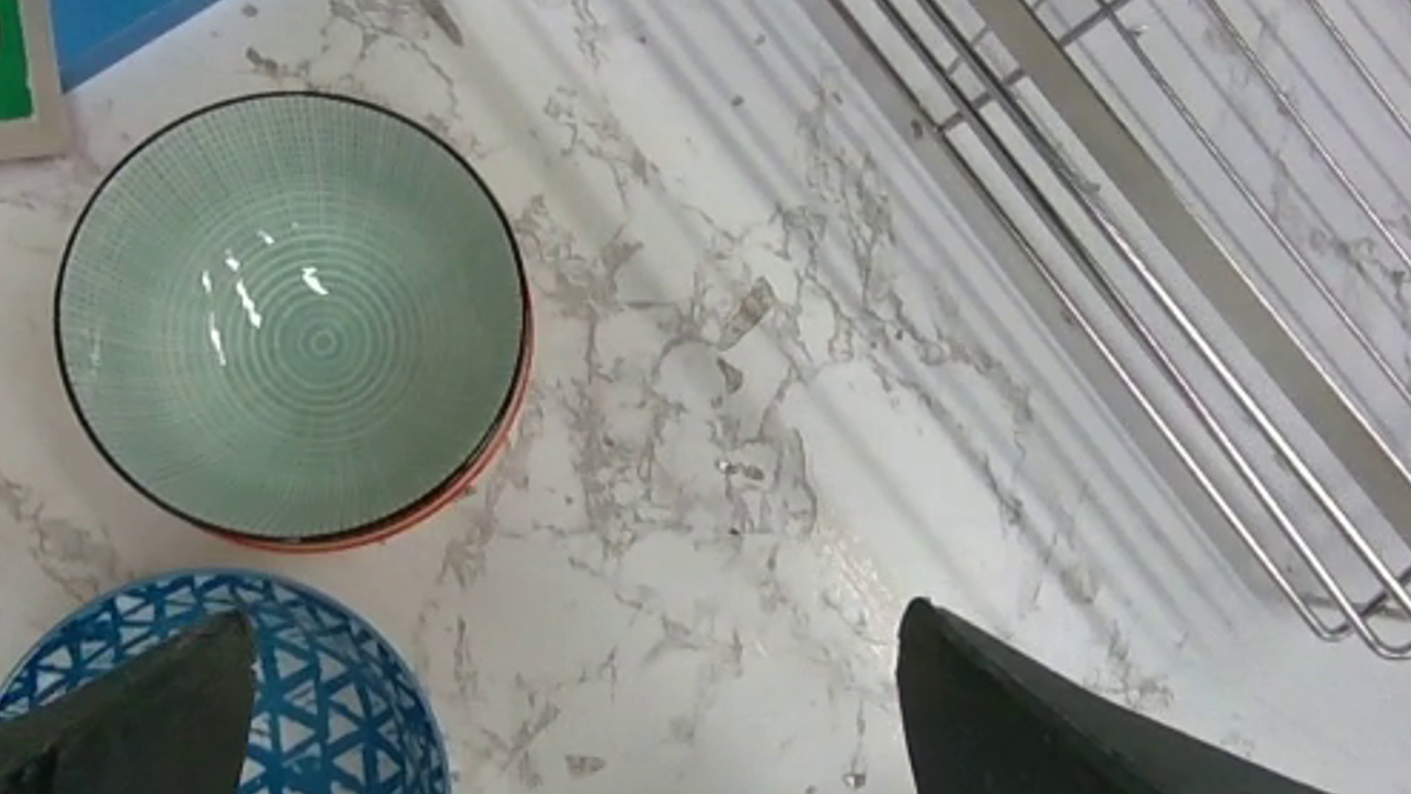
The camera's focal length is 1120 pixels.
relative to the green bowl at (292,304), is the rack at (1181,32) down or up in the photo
up
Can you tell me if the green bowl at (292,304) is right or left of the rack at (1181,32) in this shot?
left
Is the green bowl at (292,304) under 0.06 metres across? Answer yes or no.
No
